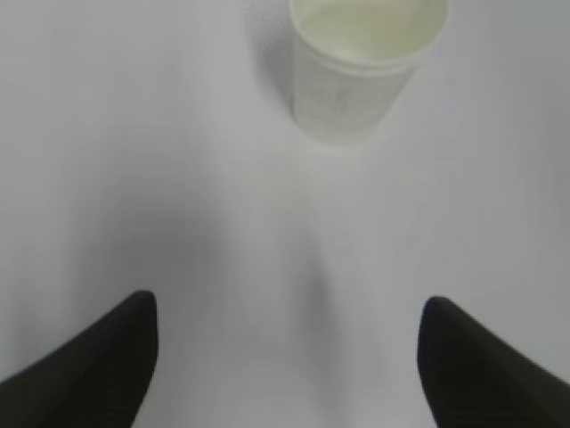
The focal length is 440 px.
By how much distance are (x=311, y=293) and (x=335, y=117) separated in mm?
89

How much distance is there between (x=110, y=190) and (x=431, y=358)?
0.606 feet

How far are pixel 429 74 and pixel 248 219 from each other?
0.146 metres

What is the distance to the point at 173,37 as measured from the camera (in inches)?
10.79

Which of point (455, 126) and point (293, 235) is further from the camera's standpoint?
point (455, 126)

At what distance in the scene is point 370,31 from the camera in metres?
0.223

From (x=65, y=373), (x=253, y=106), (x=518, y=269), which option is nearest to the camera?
(x=65, y=373)

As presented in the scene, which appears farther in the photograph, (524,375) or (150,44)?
(150,44)

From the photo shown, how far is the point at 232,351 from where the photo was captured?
0.673ft

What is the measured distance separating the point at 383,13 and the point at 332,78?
0.053m

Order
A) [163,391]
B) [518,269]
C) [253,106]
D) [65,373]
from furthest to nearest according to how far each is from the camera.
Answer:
1. [253,106]
2. [518,269]
3. [163,391]
4. [65,373]

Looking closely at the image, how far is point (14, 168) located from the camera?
23.4cm

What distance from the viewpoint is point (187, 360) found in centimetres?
20.3

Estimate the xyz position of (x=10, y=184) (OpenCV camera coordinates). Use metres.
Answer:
(-0.143, -0.008, 0.230)

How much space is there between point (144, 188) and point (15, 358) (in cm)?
9.7

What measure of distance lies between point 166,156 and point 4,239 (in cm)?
8.8

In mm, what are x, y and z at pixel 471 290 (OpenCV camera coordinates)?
(94, 46, 221)

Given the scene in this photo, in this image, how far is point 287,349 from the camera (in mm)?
207

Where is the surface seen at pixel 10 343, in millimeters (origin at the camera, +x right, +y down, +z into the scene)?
(-125, 66, 201)

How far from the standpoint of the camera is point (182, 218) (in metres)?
0.228

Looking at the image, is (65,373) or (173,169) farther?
(173,169)

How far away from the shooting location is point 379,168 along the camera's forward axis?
0.245 m

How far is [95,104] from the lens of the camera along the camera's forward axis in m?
0.252
